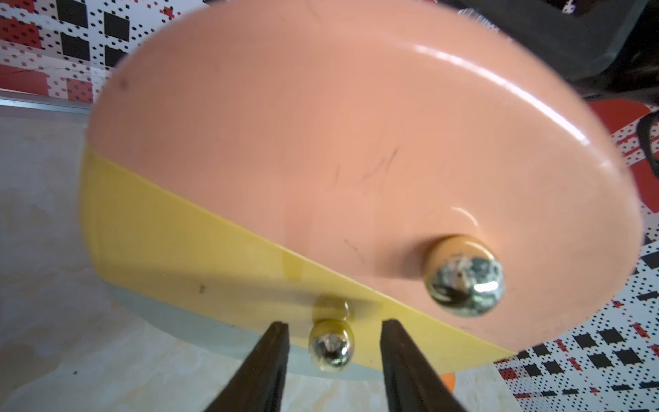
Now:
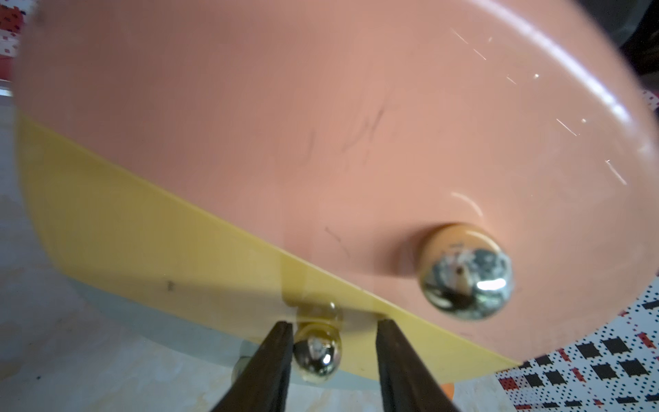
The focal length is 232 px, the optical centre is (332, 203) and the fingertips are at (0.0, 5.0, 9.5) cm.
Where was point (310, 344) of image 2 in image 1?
[326, 339]
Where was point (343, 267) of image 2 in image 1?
[358, 271]
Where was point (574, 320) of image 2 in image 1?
[563, 313]
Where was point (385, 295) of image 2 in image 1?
[393, 294]
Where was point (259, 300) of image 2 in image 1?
[278, 300]
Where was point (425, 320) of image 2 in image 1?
[430, 316]
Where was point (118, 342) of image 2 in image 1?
[144, 339]
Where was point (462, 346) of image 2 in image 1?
[462, 338]
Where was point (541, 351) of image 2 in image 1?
[535, 342]
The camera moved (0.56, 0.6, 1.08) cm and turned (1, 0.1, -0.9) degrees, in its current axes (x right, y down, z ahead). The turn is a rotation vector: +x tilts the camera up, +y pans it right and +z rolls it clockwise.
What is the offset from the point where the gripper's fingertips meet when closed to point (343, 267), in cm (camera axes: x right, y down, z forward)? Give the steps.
In image 1: (358, 271)
Lens distortion: small
Corrected for the turn = (358, 271) rotated by (-1, -0.1, 0.9) degrees = (357, 276)
Disparity in x = 357 - 343 = 14 px
Pixels from centre = 357 - 332 = 25 px
Depth = (focal length * move right - pixels from centre * move ahead) / disparity = (232 * 0.56 - 25 * 1.08) / 14 = (129.92 - 27) / 14 = 102.92 / 14 = 7.4 cm
Right of the camera = (x - centre x) * depth / focal length = (343 - 332) * 7.4 / 232 = 0.4 cm
Down from the camera = (y - centre y) * depth / focal length = (267 - 203) * 7.4 / 232 = 2.0 cm
From the fingertips = (right, down, depth) - fingertips = (0.4, 2.0, 7.4) - (0.0, 5.0, 9.5) = (0.4, -3.0, -2.1) cm
Between the fingers? no
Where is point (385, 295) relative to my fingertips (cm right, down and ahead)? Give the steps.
In image 1: (393, 294)
Lens distortion: small
Corrected for the turn = (393, 294) rotated by (-1, -0.1, 0.9) degrees = (392, 300)
Disparity in x = 392 - 385 = 7 px, too small to triangulate
Depth by eye ~ 8.5 cm
Right of the camera ~ 1.9 cm
Down from the camera ~ 3.1 cm
From the fingertips = (right, down, depth) - fingertips = (1.9, 3.1, 8.5) - (0.0, 5.0, 9.5) = (1.9, -1.9, -1.0) cm
Between the fingers? no
